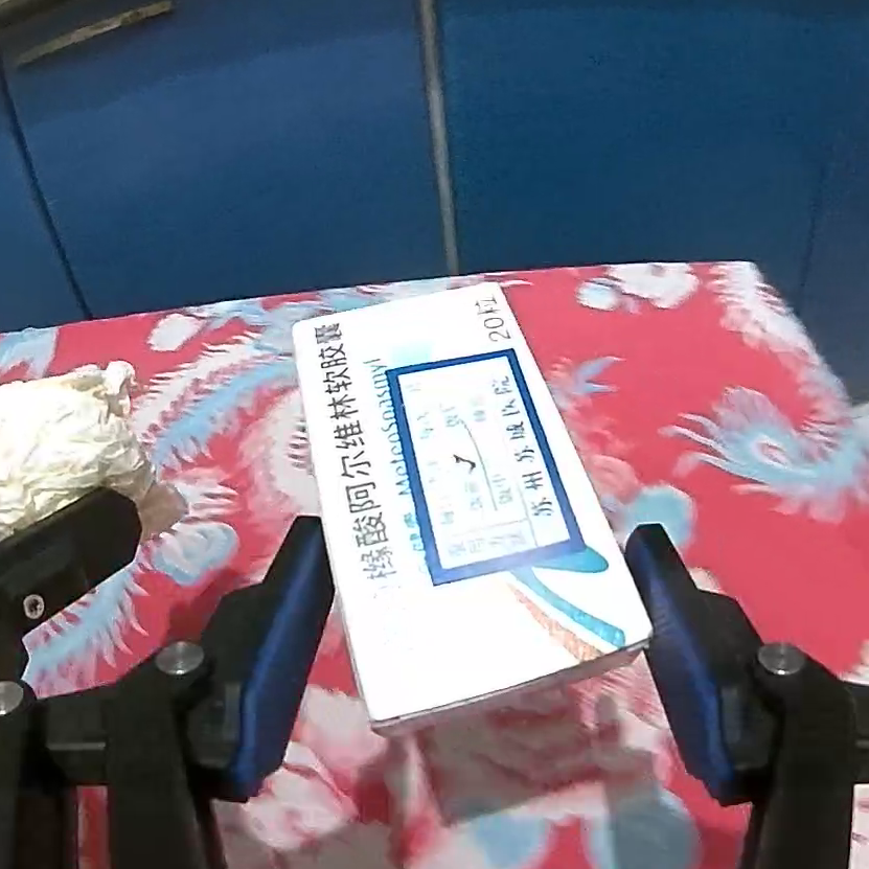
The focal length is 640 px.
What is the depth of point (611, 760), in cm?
16.4
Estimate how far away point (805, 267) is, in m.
0.731
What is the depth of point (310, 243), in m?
0.570
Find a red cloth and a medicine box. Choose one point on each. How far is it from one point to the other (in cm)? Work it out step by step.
Red cloth: at (715, 388), depth: about 28.7 cm
Medicine box: at (464, 503), depth: about 10.5 cm
Difference across the image: about 11.5 cm
Depth difference = 28.7 - 10.5 = 18.2 cm
Total distance = sqrt(difference across the image^2 + depth difference^2) = sqrt(11.5^2 + 18.2^2) = 21.5 cm
